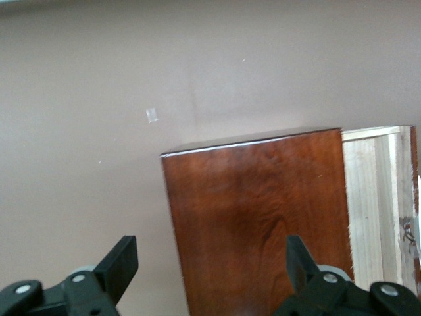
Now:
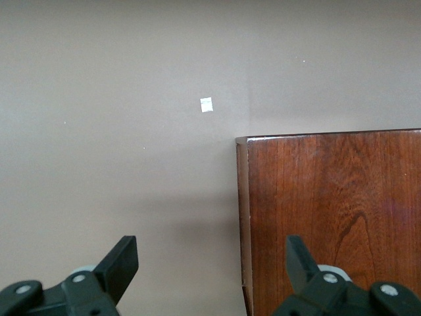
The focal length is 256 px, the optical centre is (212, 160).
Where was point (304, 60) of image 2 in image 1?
[243, 60]
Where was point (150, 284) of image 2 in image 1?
hidden
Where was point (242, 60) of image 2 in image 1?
[182, 67]
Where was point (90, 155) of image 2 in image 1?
[52, 174]
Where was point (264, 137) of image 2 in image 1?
[176, 153]
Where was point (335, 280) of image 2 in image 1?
on the gripper
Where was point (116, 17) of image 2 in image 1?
[56, 39]
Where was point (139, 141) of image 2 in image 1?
[95, 156]
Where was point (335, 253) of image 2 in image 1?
[259, 256]
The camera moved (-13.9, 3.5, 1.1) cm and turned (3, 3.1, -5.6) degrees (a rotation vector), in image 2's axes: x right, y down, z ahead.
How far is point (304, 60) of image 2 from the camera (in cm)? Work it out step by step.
In image 1: (243, 60)
Lens distortion: small
With the camera's turn undone = (243, 60) rotated by (-3, -3.1, 5.6) degrees = (237, 78)
Shift in x = 237 - 304 = -67 px
Pixels from centre = 237 - 212 = 25 px
Depth = (focal length * move right - pixels from centre * move ahead) / shift = (256 * (-13.9) - 25 * 1.1) / (-67) = (-3558.4 - 27.5) / (-67) = -3585.9 / (-67) = 53.5 cm
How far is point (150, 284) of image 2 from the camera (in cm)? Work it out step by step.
In image 1: hidden, so can't triangulate
Depth by eye ~ 57.5 cm
